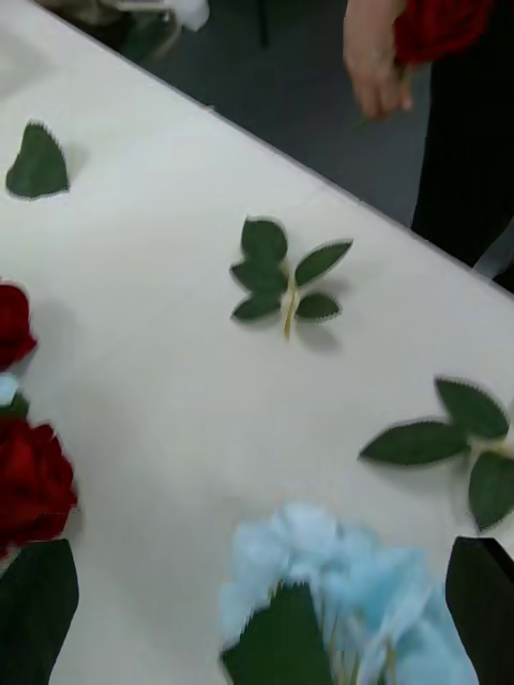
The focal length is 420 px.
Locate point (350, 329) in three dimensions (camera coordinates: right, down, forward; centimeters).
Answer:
(8.4, -1.3, 35.9)

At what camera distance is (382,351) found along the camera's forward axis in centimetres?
34.5

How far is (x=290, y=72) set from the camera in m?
1.767

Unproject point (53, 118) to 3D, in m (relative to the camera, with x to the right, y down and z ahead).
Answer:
(-0.271, -0.308, 0.567)

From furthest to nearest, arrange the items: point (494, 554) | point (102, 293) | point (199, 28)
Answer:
point (199, 28), point (102, 293), point (494, 554)

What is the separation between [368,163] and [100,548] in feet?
4.807

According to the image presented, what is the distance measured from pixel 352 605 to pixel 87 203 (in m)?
0.461

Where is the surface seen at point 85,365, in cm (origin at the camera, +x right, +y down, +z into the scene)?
(-14.9, 1.9, 37.5)

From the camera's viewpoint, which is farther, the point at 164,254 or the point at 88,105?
the point at 88,105

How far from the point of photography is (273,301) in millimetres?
370

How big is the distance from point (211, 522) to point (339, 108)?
1.702m

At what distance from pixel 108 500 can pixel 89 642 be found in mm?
90

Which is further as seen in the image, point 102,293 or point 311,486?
point 102,293

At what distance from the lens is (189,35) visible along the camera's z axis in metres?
2.028

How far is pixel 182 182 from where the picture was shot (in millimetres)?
473

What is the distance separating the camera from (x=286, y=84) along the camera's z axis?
5.672 feet

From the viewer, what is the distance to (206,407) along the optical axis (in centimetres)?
34.2

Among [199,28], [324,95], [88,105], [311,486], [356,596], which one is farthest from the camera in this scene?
[199,28]

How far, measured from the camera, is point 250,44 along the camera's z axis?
6.289ft

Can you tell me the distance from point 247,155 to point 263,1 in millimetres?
1870

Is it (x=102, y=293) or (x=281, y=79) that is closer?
(x=102, y=293)

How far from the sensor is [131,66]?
1.982ft

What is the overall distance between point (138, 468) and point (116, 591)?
84mm
